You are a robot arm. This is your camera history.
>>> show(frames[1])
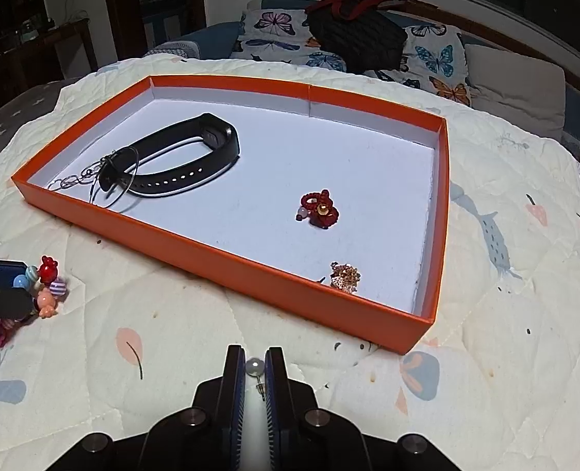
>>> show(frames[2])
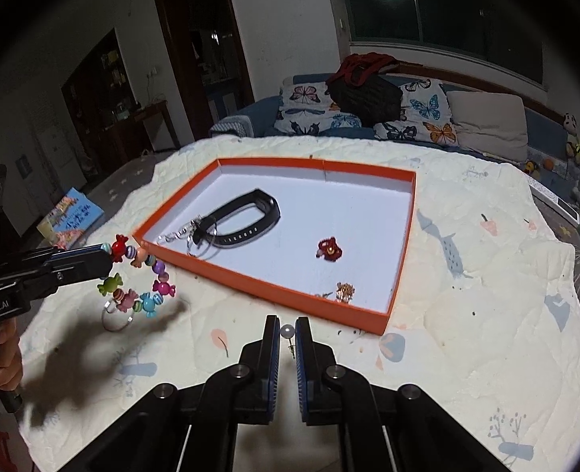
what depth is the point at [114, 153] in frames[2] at The depth is 205.9 cm.
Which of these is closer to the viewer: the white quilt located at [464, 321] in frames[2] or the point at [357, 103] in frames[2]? Looks like the white quilt located at [464, 321] in frames[2].
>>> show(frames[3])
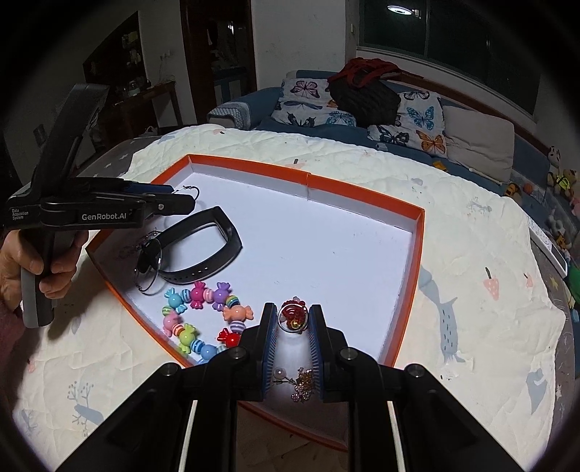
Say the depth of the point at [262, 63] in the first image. It's about 38.5 cm away.
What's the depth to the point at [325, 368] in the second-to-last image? Around 7.8 cm.
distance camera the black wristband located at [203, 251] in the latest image Approximately 19.1 cm.
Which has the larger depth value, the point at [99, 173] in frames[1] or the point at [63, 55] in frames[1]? The point at [63, 55] in frames[1] is deeper.
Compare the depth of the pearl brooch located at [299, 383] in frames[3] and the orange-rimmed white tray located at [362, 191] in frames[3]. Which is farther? The orange-rimmed white tray is more distant.
